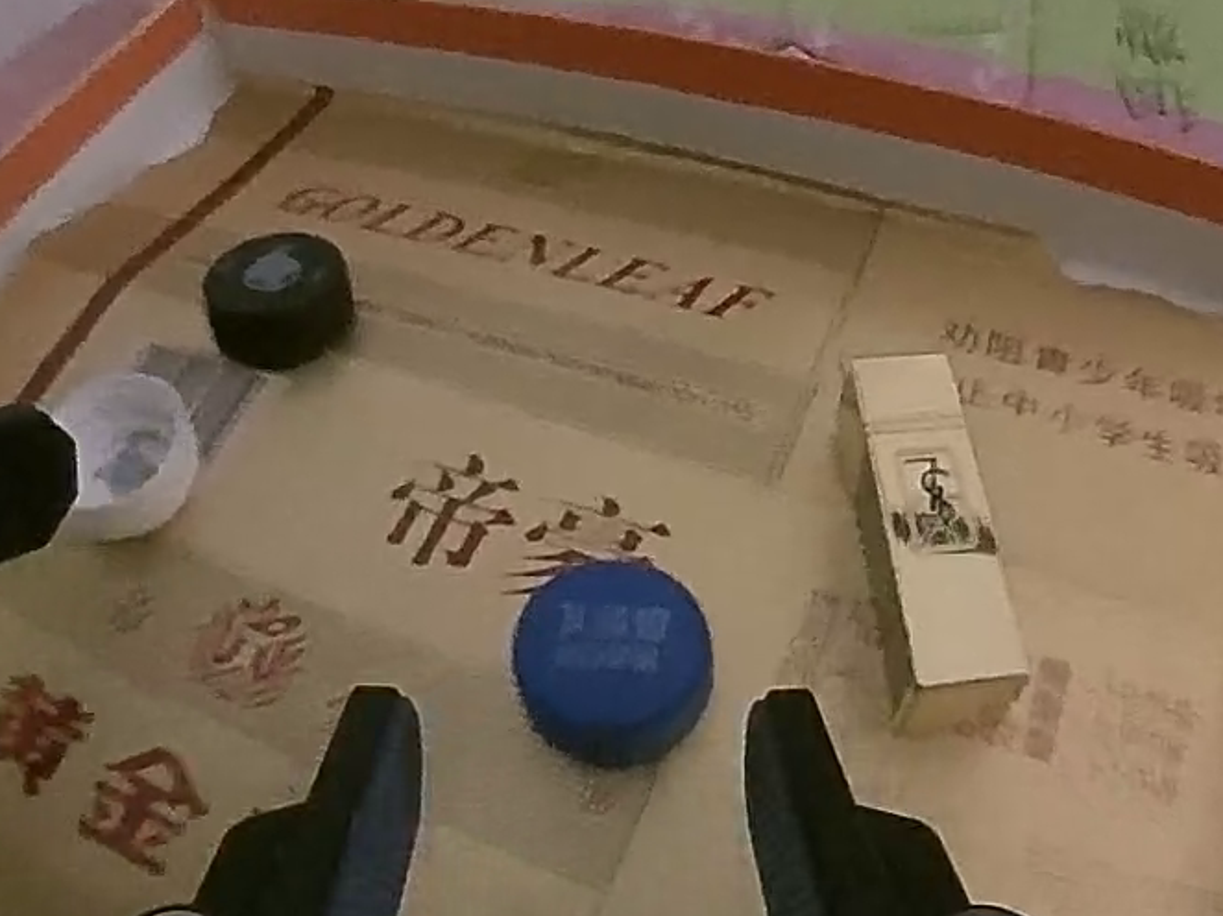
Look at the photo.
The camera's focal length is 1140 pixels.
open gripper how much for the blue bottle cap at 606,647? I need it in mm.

about 29 millimeters

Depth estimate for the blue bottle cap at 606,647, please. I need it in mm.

about 163 millimeters

